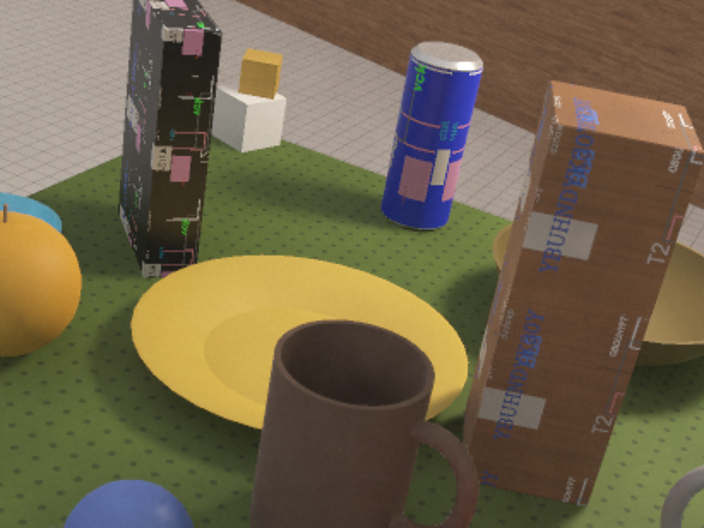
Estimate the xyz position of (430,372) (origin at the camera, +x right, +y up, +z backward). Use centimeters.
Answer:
(3.6, -5.0, -52.4)

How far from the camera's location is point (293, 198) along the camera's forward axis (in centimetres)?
89.4

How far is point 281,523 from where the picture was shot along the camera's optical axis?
0.527 m

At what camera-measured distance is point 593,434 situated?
0.587 m

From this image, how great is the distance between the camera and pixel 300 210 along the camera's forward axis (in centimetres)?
87.6

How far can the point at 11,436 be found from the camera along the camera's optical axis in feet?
1.912

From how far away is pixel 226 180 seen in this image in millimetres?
901

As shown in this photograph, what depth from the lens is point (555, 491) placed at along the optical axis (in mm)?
606

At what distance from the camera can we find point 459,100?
0.827 m

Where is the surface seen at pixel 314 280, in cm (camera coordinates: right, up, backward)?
(-2.5, -1.1, -75.3)

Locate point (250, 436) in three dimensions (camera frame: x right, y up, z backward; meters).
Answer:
(-0.054, -0.092, -0.615)

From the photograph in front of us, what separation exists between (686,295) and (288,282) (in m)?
0.282

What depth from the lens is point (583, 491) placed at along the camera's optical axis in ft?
1.980
